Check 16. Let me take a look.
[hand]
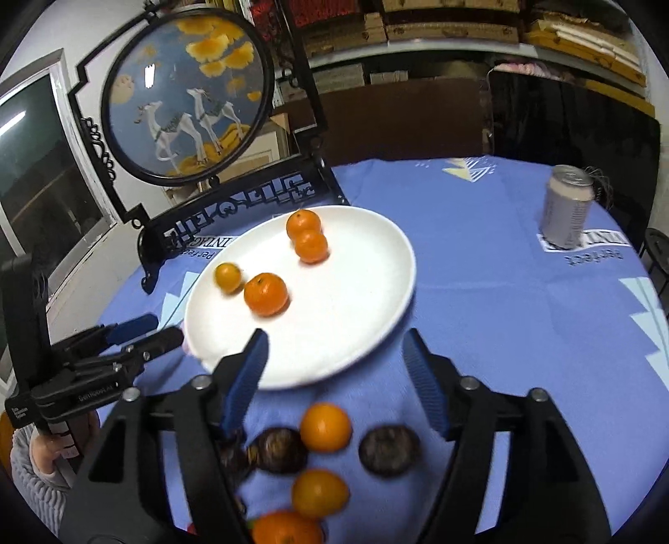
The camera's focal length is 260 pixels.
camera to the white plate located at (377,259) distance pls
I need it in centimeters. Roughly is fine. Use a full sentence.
Measured from the camera, the white plate located at (377,259) is 28 centimetres away.

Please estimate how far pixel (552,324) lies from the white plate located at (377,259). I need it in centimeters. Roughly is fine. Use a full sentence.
Measured point to point, pixel (552,324) and the white plate located at (377,259) are 20 centimetres apart.

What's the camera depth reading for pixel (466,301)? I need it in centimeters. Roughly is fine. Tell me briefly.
Pixel (466,301) has a depth from the camera of 22 centimetres.

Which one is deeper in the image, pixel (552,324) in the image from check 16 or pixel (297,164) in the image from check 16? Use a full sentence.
For pixel (297,164) in the image from check 16 versus pixel (552,324) in the image from check 16, the deeper object is pixel (297,164) in the image from check 16.

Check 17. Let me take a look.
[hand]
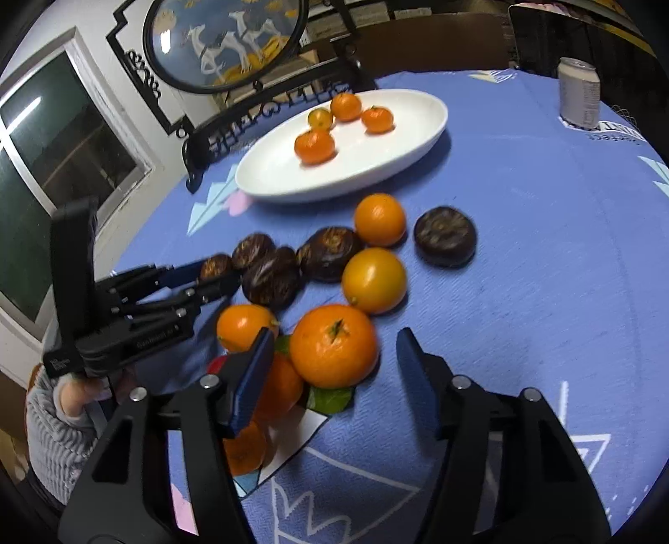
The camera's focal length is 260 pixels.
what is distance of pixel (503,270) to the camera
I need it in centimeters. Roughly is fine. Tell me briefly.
The depth of pixel (503,270) is 13 centimetres.

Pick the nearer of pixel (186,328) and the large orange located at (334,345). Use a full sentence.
Between pixel (186,328) and the large orange located at (334,345), the one that comes first in depth is the large orange located at (334,345).

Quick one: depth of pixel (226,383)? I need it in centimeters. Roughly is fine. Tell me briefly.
From the lens, pixel (226,383) is about 7 centimetres away.

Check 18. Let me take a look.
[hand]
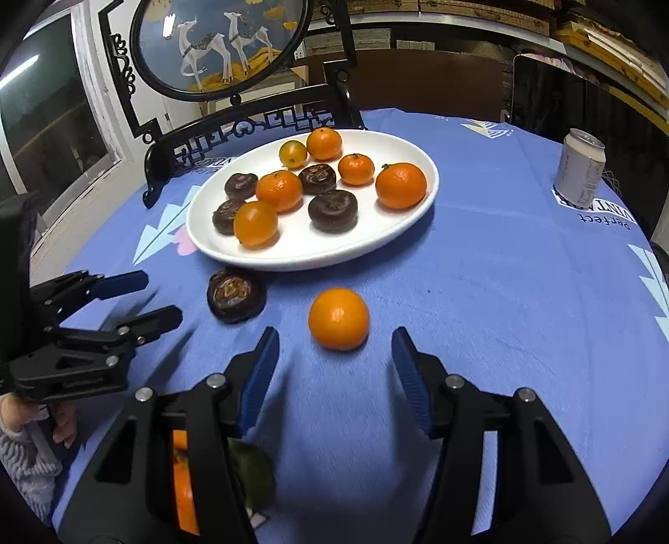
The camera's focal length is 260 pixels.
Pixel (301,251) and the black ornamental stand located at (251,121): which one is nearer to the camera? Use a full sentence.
Between pixel (301,251) and the black ornamental stand located at (251,121), the lens is nearest to pixel (301,251).

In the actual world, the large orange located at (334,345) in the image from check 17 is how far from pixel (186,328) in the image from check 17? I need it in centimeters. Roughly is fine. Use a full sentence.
The distance from the large orange located at (334,345) in the image from check 17 to pixel (186,328) in the image from check 17 is 10 centimetres.

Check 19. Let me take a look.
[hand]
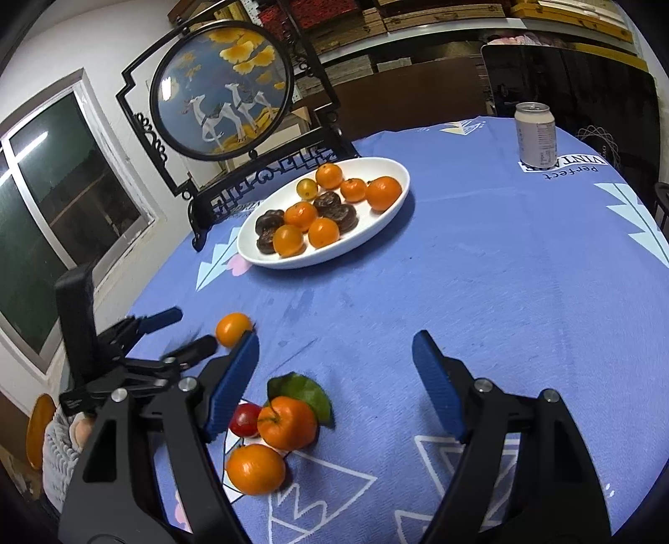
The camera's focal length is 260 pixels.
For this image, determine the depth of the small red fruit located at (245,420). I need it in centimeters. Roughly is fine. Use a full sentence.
The camera is separated from the small red fruit located at (245,420) by 16 centimetres.

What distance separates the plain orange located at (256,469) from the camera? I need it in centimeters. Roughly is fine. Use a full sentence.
The plain orange located at (256,469) appears at a camera distance of 12 centimetres.

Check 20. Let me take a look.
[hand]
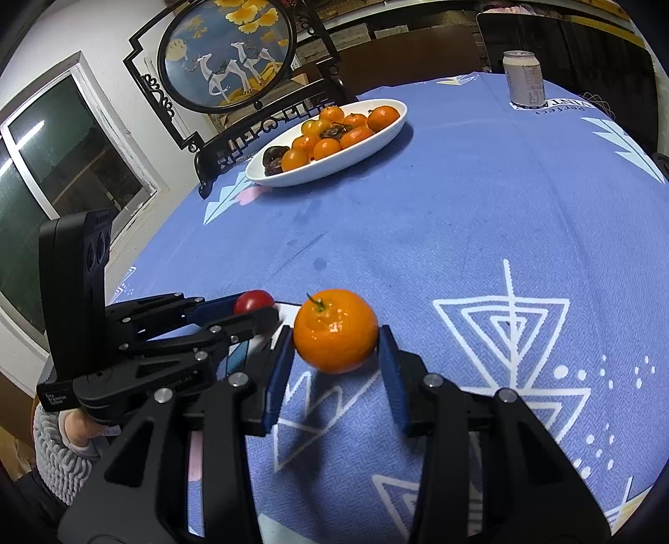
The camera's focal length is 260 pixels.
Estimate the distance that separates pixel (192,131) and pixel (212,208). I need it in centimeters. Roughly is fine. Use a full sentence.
A straight line from pixel (192,131) to pixel (212,208) would be 126 centimetres long.

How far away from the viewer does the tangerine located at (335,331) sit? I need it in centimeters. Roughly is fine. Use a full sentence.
The tangerine located at (335,331) is at a depth of 10 centimetres.

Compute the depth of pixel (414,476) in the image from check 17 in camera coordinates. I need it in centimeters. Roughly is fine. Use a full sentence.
From where the picture was taken, pixel (414,476) in the image from check 17 is about 9 centimetres away.

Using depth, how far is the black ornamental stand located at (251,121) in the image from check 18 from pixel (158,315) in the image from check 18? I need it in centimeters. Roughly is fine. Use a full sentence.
The distance of the black ornamental stand located at (251,121) in the image from check 18 from pixel (158,315) in the image from check 18 is about 35 centimetres.

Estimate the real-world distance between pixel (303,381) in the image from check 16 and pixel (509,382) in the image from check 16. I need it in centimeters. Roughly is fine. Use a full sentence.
The vector from pixel (303,381) in the image from check 16 to pixel (509,382) in the image from check 16 has a length of 16 centimetres.

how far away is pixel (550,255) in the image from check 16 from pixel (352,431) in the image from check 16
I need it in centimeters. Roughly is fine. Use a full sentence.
The distance separating pixel (352,431) in the image from check 16 and pixel (550,255) in the image from check 16 is roughly 29 centimetres.

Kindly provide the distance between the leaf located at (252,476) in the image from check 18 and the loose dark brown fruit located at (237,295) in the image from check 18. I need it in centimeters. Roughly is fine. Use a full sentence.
The straight-line distance between the leaf located at (252,476) in the image from check 18 and the loose dark brown fruit located at (237,295) in the image from check 18 is 12 centimetres.

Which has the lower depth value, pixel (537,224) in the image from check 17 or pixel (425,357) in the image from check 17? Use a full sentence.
Comparing pixel (537,224) in the image from check 17 and pixel (425,357) in the image from check 17, the smaller distance from the camera belongs to pixel (425,357) in the image from check 17.

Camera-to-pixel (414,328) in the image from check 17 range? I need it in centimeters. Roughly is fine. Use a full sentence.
Pixel (414,328) in the image from check 17 sits 14 centimetres from the camera.

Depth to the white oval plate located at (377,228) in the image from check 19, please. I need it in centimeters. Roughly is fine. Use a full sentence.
Measured from the camera, the white oval plate located at (377,228) in the image from check 19 is 26 centimetres away.

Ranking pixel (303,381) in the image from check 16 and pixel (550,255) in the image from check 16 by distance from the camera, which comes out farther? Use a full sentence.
Of the pair pixel (303,381) in the image from check 16 and pixel (550,255) in the image from check 16, the one farther out is pixel (550,255) in the image from check 16.

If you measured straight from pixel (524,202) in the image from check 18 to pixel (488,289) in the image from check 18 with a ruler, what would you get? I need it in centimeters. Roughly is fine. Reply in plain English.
Straight-line distance, pixel (524,202) in the image from check 18 to pixel (488,289) in the image from check 18: 15 centimetres.

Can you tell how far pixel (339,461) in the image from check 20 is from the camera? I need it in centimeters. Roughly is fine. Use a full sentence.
The estimated depth of pixel (339,461) in the image from check 20 from the camera is 10 centimetres.

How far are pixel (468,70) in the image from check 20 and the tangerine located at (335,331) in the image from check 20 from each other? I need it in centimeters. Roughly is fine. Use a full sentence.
Measured point to point, pixel (468,70) in the image from check 20 and the tangerine located at (335,331) in the image from check 20 are 121 centimetres apart.

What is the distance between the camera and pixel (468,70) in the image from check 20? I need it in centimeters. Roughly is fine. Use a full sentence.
The range from the camera to pixel (468,70) in the image from check 20 is 74 centimetres.

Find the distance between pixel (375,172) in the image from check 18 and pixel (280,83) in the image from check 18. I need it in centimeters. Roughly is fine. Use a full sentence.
The distance separating pixel (375,172) in the image from check 18 and pixel (280,83) in the image from check 18 is roughly 104 centimetres.

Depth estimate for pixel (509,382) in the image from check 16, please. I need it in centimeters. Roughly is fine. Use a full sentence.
The distance from the camera to pixel (509,382) in the image from check 16 is 15 centimetres.

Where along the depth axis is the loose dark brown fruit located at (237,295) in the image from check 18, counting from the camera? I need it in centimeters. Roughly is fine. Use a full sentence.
The loose dark brown fruit located at (237,295) in the image from check 18 has a depth from the camera of 17 centimetres.

